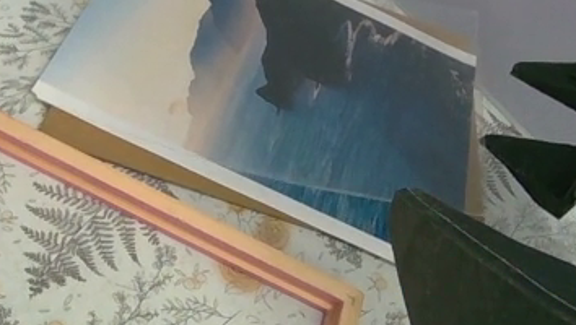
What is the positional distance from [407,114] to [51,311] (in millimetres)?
398

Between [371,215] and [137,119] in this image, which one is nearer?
[137,119]

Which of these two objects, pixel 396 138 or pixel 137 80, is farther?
pixel 396 138

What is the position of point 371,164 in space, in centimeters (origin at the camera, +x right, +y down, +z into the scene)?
(7.4, 0.1, 65.9)

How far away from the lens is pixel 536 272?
100 millimetres

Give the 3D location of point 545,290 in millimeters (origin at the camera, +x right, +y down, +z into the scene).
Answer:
(32, 16, 94)

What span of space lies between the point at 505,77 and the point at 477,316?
2.384 feet

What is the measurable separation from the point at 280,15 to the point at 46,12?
0.239 meters

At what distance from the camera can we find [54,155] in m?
0.516

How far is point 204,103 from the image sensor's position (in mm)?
616

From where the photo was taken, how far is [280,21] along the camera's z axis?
710 mm

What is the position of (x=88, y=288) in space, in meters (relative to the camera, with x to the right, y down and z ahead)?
(-0.143, 0.090, 0.492)

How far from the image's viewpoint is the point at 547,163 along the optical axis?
595 millimetres

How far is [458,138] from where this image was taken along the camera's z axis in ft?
2.375

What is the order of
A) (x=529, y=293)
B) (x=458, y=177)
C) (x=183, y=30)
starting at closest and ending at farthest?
(x=529, y=293)
(x=183, y=30)
(x=458, y=177)

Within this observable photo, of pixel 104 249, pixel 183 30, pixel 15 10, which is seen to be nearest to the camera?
pixel 104 249

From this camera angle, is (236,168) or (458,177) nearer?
(236,168)

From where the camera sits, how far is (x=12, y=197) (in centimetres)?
50.1

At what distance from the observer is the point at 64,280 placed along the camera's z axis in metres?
0.488

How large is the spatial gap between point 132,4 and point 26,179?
0.700 ft

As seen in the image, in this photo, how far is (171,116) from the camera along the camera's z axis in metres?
0.592

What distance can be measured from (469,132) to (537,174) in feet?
0.497

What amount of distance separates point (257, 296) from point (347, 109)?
8.66 inches
